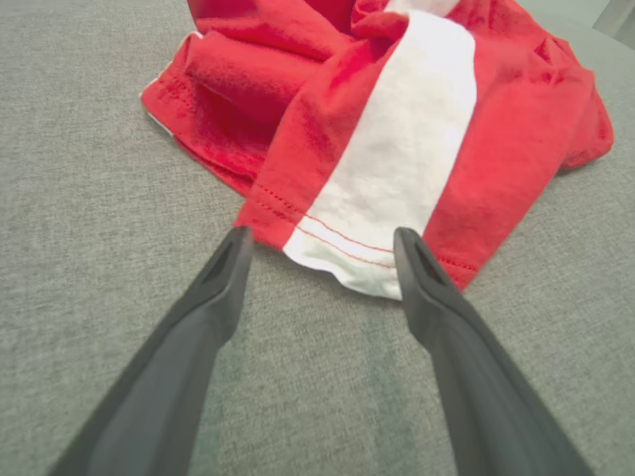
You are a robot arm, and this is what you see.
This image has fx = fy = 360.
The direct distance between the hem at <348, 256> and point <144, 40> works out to 17.5 cm.
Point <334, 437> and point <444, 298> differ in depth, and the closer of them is point <444, 298>.
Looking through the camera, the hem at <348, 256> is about 12.2 cm away.
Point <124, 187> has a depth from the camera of 13.1 cm.
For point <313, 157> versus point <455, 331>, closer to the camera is point <455, 331>.
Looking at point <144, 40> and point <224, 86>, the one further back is point <144, 40>.
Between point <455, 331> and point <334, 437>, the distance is 5.3 cm.
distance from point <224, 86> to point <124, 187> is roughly 5.3 cm
